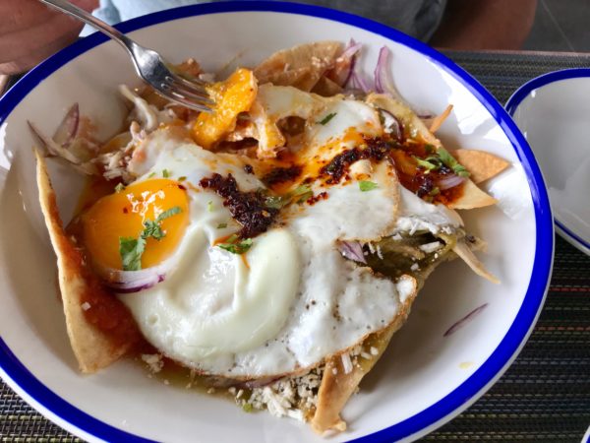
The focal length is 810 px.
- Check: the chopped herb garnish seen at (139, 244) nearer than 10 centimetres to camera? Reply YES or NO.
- NO
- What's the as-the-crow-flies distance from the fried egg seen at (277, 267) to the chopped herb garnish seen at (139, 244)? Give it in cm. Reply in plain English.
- Measured point to point, the fried egg seen at (277, 267) and the chopped herb garnish seen at (139, 244) are 5.9 centimetres apart.
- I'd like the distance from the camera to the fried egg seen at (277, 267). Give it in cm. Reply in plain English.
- Along the camera's viewing axis, the fried egg seen at (277, 267) is 33.0 centimetres out.
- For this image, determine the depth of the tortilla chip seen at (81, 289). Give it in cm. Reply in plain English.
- From where the picture was taken, the tortilla chip seen at (81, 289) is about 32.0 centimetres away.
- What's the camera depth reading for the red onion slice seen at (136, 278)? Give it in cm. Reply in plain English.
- Along the camera's viewing axis, the red onion slice seen at (136, 278) is 33.3 centimetres out.
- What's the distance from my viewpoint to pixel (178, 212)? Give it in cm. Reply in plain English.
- The depth at pixel (178, 212) is 34.3 centimetres.
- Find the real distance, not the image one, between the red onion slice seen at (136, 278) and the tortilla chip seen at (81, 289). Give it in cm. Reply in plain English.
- Measured in 3D, the distance from the red onion slice seen at (136, 278) to the tortilla chip seen at (81, 289) is 2.4 centimetres.
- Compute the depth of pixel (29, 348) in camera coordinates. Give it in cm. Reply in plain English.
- From the viewpoint of this photo, pixel (29, 348) is 30.7 centimetres away.
